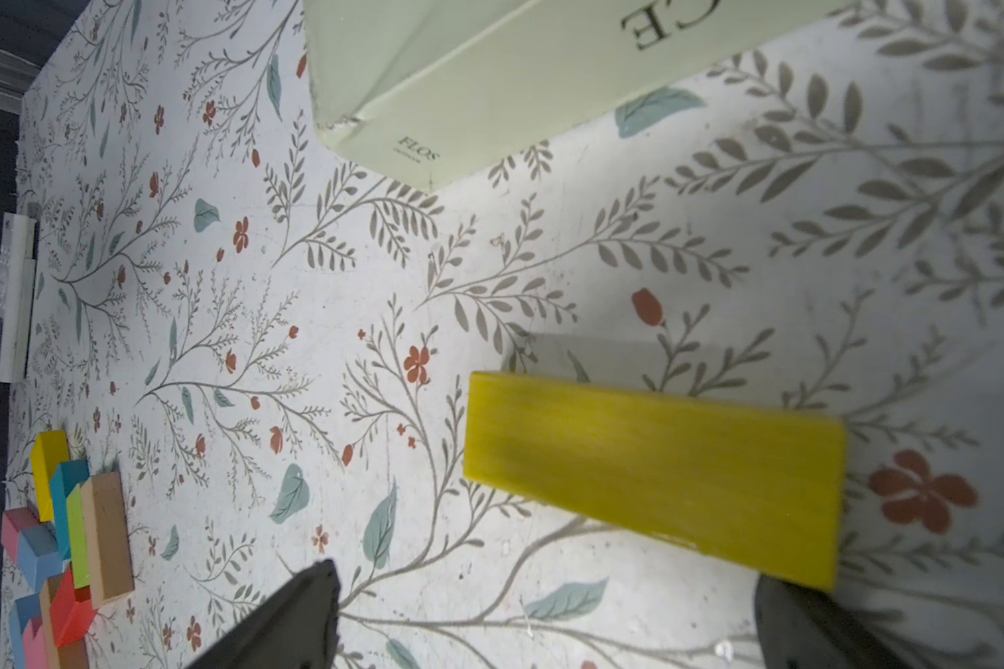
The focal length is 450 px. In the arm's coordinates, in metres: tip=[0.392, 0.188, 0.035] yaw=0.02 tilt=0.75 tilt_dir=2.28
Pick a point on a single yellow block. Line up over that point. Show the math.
Single yellow block: at (653, 473)
Where the gripper would land: (606, 554)
Offset right in the image ≈ 0.018 m
Offset up in the image ≈ 0.024 m
Image right, in the arm's axes = (cos(yaw), sin(yaw)) = (cos(0.02), sin(0.02)) = (1.000, 0.020)
Image up, in the arm's axes = (-sin(yaw), cos(yaw)) = (-0.020, 1.000)
Move = offset right × image right + offset up × image up = 0.018 × (1.000, 0.020) + 0.024 × (-0.020, 1.000) = (0.018, 0.024) m
Goal = tip + move = (0.392, 0.188) + (0.018, 0.024) = (0.410, 0.212) m
Length of the move = √(0.018² + 0.024²) = 0.030 m
Lined up before moving (within 0.02 m)? 0.030 ≥ 0.02, so no
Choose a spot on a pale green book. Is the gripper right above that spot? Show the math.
Pale green book: at (451, 37)
Where the gripper would land: (606, 554)
Offset right in the image ≈ -0.017 m
Offset up in the image ≈ 0.112 m
Image right, in the arm's axes = (cos(yaw), sin(yaw)) = (cos(0.02), sin(0.02)) = (1.000, 0.020)
Image up, in the arm's axes = (-sin(yaw), cos(yaw)) = (-0.020, 1.000)
Move = offset right × image right + offset up × image up = -0.017 × (1.000, 0.020) + 0.112 × (-0.020, 1.000) = (-0.019, 0.112) m
Goal = tip + move = (0.392, 0.188) + (-0.019, 0.112) = (0.373, 0.300) m
Length of the move = √((-0.019)² + 0.112²) = 0.114 m
Lined up (within 0.02 m)? 0.114 ≥ 0.02, so no
